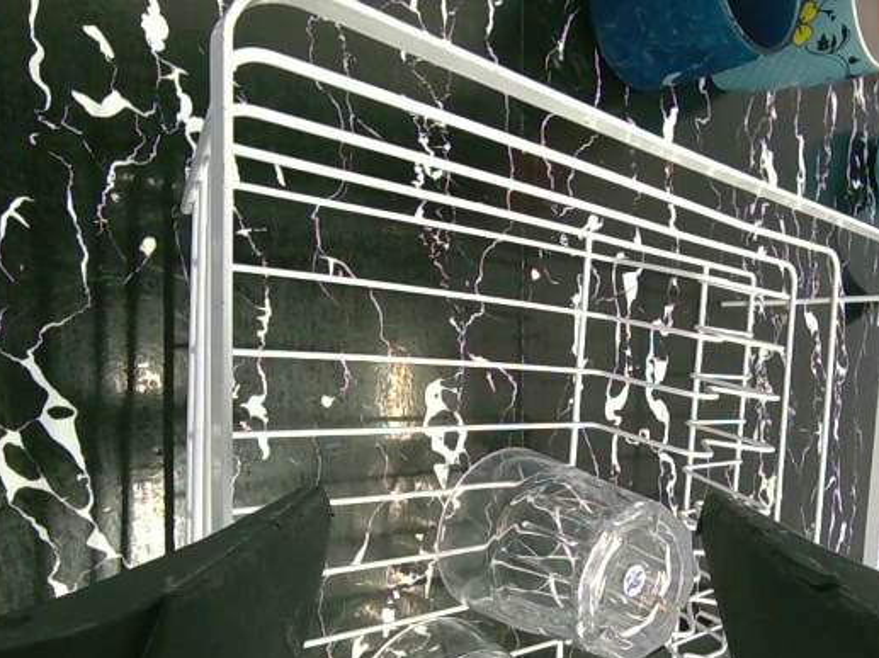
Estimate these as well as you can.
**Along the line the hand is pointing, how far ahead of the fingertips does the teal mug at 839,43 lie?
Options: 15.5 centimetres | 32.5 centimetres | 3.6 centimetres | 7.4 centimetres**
32.5 centimetres

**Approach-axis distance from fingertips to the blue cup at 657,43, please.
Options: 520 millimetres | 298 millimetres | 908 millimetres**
298 millimetres

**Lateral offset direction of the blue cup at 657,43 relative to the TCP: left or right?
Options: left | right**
right

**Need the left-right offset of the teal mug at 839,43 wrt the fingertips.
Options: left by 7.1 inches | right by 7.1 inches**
right by 7.1 inches

